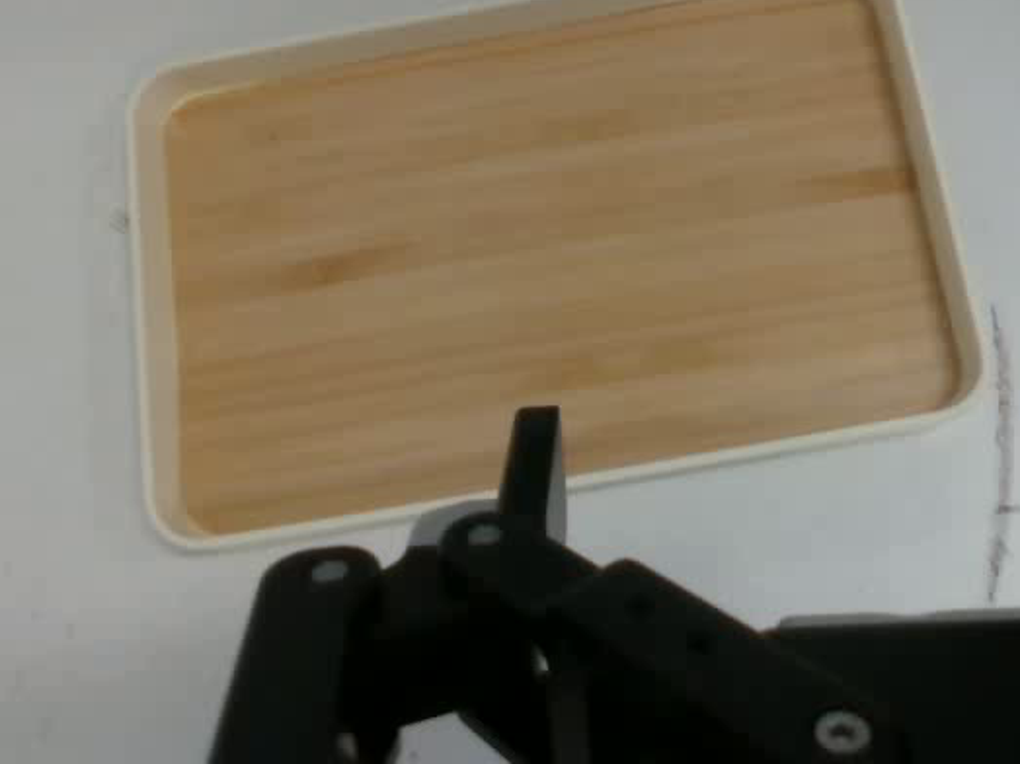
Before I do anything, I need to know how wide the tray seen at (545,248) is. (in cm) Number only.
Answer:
18.6
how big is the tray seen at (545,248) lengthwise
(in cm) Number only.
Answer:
29.8
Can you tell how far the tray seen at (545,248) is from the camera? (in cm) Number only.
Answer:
44.3
